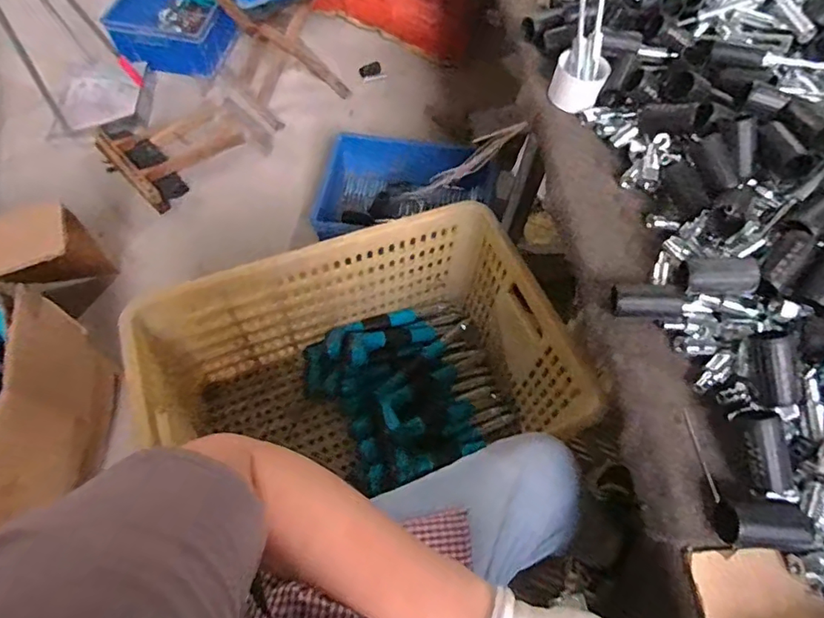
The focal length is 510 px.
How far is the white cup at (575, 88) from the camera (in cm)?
65.2
